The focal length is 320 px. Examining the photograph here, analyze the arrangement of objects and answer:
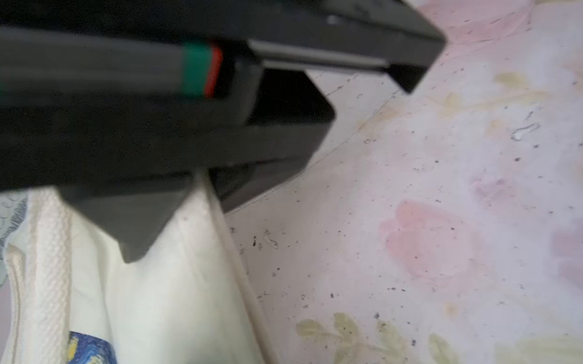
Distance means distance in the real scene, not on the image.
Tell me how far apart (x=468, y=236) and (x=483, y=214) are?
1.9 centimetres

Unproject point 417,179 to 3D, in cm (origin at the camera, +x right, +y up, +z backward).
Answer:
(10.1, 0.1, -26.3)

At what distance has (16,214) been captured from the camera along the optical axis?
0.499 m

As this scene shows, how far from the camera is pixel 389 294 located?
234 millimetres

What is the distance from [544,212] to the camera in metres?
0.217

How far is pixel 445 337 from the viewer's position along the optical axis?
209mm

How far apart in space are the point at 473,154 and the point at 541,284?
96 mm

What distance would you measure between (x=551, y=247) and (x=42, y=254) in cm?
28.9

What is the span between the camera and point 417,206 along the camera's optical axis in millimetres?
253

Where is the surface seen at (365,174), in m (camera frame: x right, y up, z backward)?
(0.064, 0.005, -0.284)

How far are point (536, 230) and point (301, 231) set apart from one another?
16.9 centimetres

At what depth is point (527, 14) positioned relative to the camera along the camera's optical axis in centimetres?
28.2

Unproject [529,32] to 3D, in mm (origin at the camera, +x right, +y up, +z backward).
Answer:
(193, 113, -275)

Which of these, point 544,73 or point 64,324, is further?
point 544,73

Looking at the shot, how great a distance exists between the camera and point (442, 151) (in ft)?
0.864

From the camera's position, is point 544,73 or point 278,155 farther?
point 544,73

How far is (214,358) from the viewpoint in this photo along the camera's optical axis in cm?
8.6

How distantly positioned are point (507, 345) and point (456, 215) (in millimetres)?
84

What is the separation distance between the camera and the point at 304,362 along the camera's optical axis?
0.238 metres

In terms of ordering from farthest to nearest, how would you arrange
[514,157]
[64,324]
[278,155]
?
1. [514,157]
2. [64,324]
3. [278,155]

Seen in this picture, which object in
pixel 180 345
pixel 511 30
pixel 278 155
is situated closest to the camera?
pixel 278 155

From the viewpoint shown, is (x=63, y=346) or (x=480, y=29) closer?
(x=63, y=346)

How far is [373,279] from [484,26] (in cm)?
23.0
